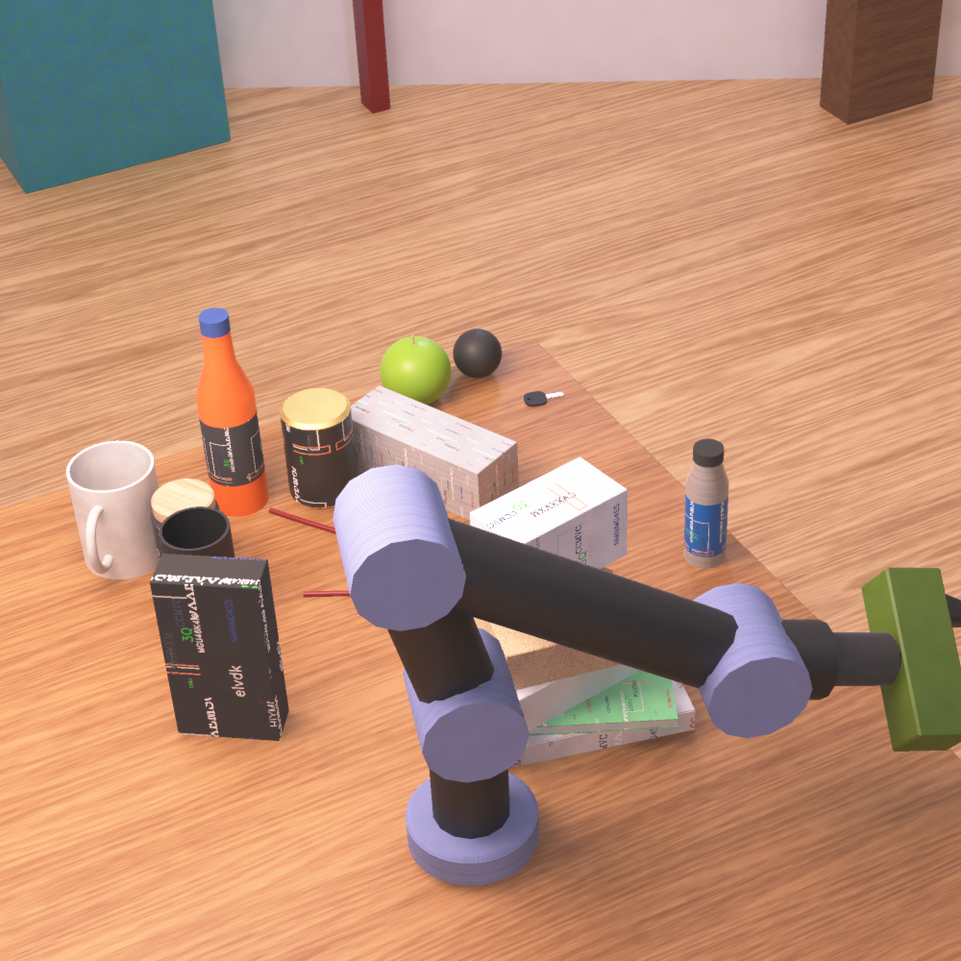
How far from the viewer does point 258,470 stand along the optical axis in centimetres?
200.5

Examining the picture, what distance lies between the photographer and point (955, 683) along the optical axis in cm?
159.3

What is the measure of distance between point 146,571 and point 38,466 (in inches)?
55.02

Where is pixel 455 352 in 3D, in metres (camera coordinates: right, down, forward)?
(-0.028, -0.147, 2.191)

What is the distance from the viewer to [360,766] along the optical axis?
1722 mm

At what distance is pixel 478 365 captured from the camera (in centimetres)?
218.1

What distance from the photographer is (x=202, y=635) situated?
1.685 meters

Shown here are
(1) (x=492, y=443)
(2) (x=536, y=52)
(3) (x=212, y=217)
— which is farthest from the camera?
(2) (x=536, y=52)

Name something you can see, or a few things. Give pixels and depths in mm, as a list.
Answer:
- key [539, 398]: 2172 mm
- bottle [706, 506]: 1876 mm

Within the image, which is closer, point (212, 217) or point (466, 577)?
point (466, 577)

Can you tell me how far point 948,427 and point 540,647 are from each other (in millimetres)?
1781

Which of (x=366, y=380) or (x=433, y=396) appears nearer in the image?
(x=433, y=396)

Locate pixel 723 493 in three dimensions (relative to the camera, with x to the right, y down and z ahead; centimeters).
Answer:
(23.7, 1.3, 187.3)

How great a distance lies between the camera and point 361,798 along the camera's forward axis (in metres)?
1.691

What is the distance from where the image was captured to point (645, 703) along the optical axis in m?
1.721

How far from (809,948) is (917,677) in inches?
9.41

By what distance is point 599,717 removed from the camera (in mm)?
1710

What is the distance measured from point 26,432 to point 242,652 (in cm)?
179.0
